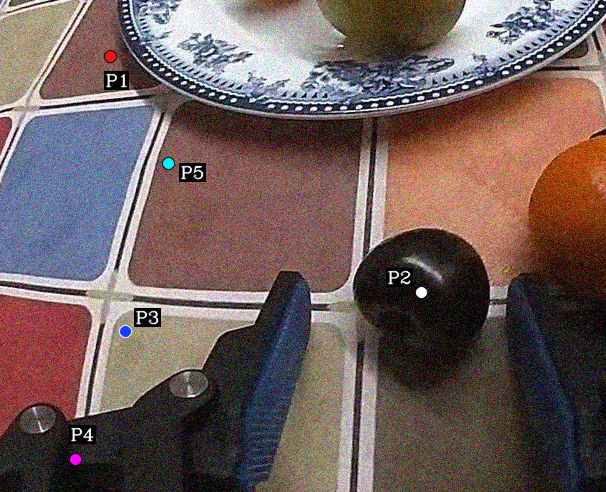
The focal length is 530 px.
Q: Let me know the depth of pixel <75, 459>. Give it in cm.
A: 7.7 cm
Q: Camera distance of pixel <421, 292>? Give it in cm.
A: 10.6 cm
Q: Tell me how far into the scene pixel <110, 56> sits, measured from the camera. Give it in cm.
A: 20.2 cm
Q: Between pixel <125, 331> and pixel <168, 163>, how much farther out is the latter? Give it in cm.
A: 2.2 cm
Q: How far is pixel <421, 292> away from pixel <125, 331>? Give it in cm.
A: 8.6 cm
